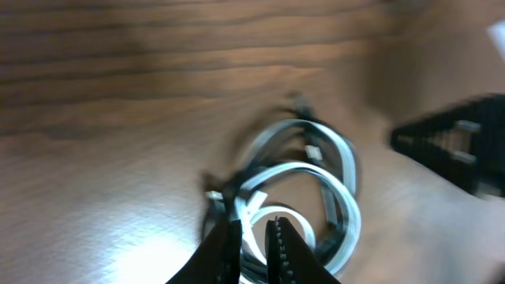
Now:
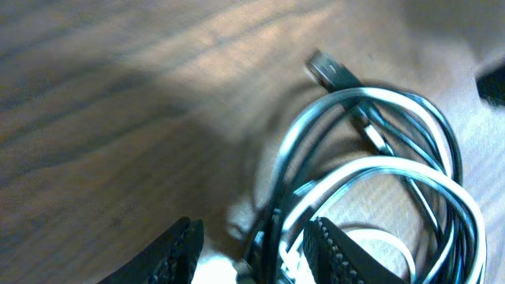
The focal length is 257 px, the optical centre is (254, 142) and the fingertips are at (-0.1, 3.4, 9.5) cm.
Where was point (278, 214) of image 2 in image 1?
[242, 176]
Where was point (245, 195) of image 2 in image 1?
[226, 161]
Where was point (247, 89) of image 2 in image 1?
[248, 99]
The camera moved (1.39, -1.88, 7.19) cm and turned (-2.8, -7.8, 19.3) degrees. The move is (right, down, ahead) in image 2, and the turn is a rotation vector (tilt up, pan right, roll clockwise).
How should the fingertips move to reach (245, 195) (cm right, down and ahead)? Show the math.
In image 1: (226, 161)
Lens distortion: small
With the camera's turn undone = (226, 161) rotated by (2.8, 7.8, -19.3) degrees = (266, 151)
Shift in y = 151 − 195 = -44 px
Pixels from centre = 151 − 142 = 9 px
Depth = (focal length × move down − pixels from centre × move ahead) / shift = (257 × (-1.88) − 9 × 7.19) / (-44) = (-483.16 − 64.71) / (-44) = -547.87 / (-44) = 12.5 cm
Right of the camera = (x − centre x) × depth / focal length = (245 − 254) × 12.5 / 257 = -0.4 cm
Down from the camera = (y − centre y) × depth / focal length = (195 − 142) × 12.5 / 257 = 2.6 cm
From the fingertips = (right, down, depth) − fingertips = (-0.4, 2.6, 12.5) − (-0.1, 3.4, 9.5) = (-0.3, -0.8, 3.0) cm
Between the fingers? no
